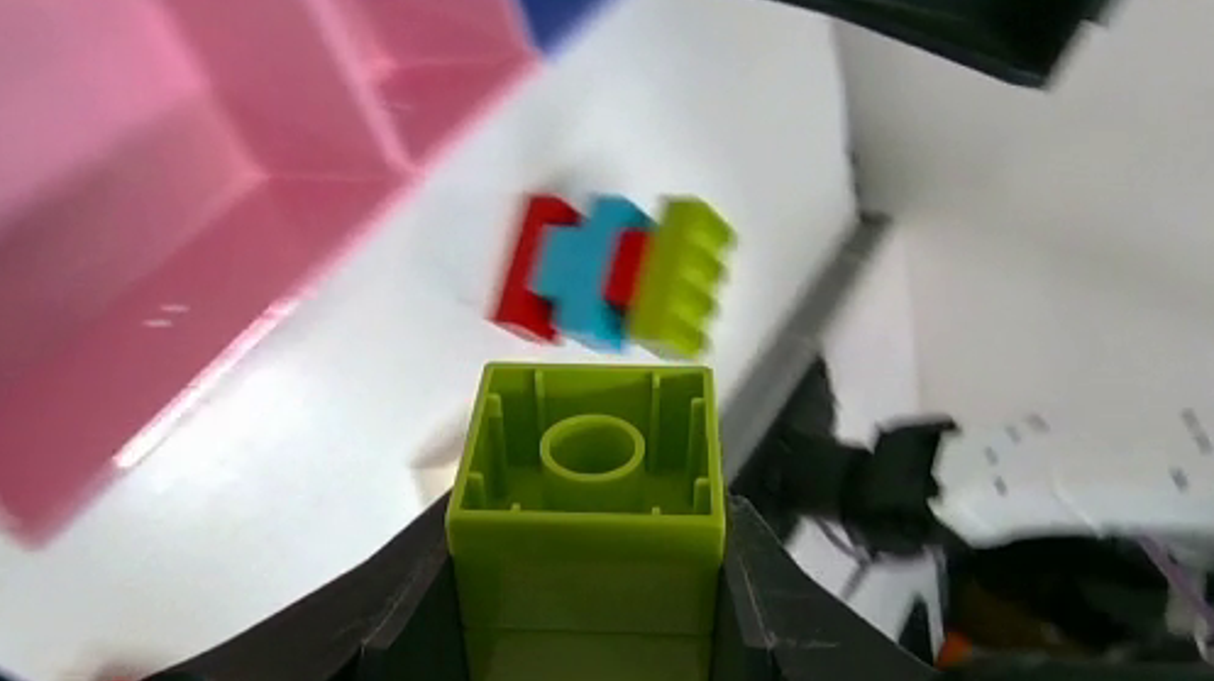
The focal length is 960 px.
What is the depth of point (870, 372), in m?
0.849
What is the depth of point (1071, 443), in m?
0.541
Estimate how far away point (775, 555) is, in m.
0.113
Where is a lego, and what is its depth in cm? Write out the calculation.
Location: (682, 264)
Edge pixels: (643, 268), (717, 286)
Apparent size = √((717 − 643)² + (286 − 268)²) = 76 px
Physical size ≈ 3.3 cm
Distance from the camera = focal length × physical size ÷ apparent size = 960 × 3.3 ÷ 76 = 41.7 cm
